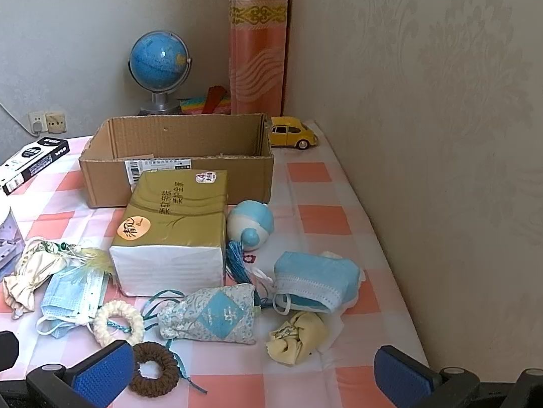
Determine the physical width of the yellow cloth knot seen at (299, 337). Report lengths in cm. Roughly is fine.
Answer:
Approximately 3 cm.
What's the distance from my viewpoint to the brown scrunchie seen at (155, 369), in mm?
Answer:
274 mm from the camera.
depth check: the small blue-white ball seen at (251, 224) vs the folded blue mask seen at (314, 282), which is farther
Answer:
The small blue-white ball, by depth.
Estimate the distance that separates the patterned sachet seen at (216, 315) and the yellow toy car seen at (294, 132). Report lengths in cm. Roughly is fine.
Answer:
Just about 37 cm.
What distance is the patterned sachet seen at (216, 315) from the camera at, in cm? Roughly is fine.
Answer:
It's roughly 29 cm from the lens.
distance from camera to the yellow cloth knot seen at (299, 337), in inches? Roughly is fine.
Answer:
It's roughly 11 in from the lens.
